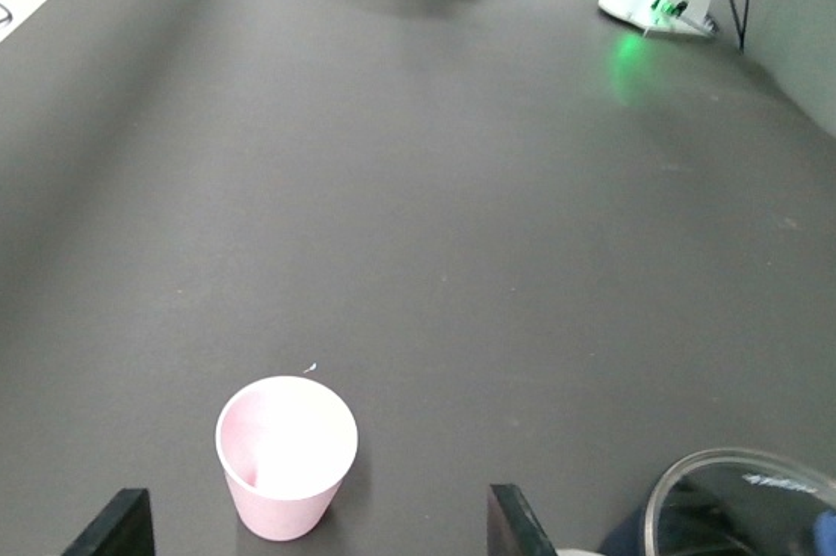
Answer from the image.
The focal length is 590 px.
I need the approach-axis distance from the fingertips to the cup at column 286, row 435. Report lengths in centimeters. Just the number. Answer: 19.2
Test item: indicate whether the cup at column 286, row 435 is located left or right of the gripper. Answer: left
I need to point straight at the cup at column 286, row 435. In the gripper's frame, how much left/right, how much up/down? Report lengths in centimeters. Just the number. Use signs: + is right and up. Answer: -3.5, -3.5
